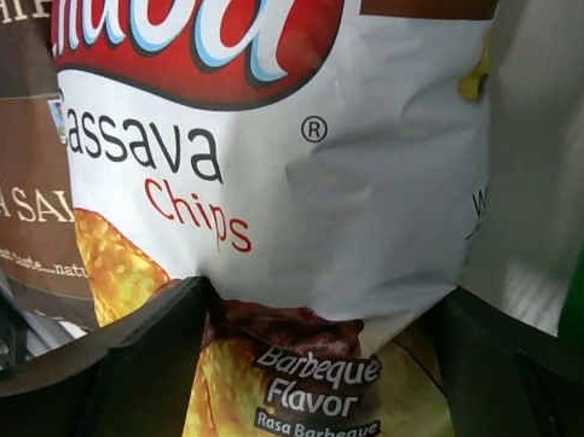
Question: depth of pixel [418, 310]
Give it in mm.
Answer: roughly 110 millimeters

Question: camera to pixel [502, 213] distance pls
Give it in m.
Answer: roughly 0.155 meters

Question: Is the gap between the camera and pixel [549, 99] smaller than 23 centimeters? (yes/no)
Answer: yes

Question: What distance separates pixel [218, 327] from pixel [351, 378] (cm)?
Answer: roughly 3.8 centimeters

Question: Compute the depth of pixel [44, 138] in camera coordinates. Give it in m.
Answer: roughly 0.204 meters

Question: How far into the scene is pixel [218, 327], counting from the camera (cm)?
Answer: roughly 12.9 centimeters

